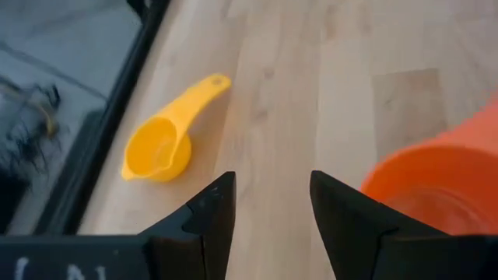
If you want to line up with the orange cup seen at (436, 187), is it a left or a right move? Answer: Right, I think.
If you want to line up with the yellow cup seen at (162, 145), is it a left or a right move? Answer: Left, I think.
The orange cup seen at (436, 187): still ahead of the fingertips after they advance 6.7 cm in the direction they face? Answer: No
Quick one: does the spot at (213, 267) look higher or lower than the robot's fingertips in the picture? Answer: In the picture, the spot at (213, 267) appears lower than the robot's fingertips.
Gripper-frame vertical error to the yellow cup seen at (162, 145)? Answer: Move the gripper 1.4 in down.
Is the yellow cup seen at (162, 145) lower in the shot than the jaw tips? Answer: No.
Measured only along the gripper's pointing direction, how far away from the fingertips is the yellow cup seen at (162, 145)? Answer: About 5.7 in, forward only.
